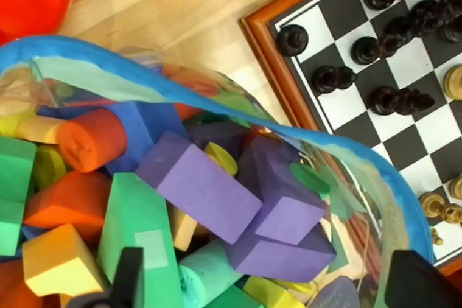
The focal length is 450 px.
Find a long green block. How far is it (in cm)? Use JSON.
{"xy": [137, 216], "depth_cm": 30.0}
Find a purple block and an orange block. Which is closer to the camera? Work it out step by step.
Purple block: pixel (178, 170), depth ≈ 27.1 cm
Orange block: pixel (70, 202), depth ≈ 29.8 cm
Compare the depths: 27.1 < 29.8
Closer to the camera: purple block
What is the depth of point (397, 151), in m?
0.479
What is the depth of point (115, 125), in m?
0.303
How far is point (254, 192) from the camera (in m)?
0.312
